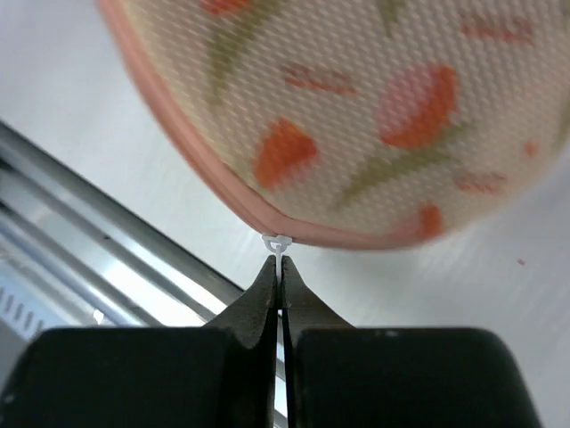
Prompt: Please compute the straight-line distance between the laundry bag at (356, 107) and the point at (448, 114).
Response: 3.0 cm

